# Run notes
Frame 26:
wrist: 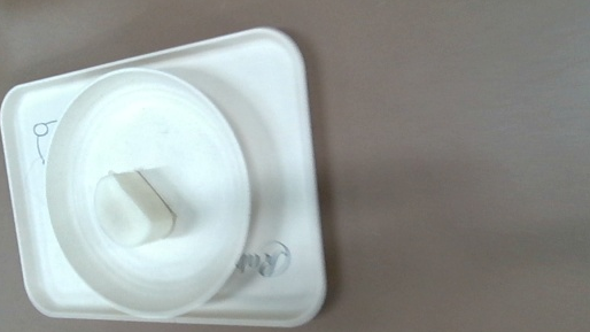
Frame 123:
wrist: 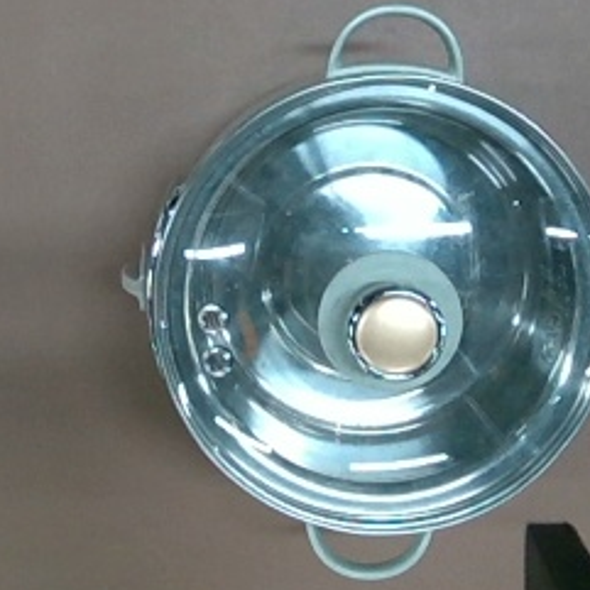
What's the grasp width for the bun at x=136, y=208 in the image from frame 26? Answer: ~5.0 centimeters
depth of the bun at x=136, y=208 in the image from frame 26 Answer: ~34.1 centimeters
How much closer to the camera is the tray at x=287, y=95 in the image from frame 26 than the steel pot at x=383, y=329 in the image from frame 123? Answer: 11.9 centimeters
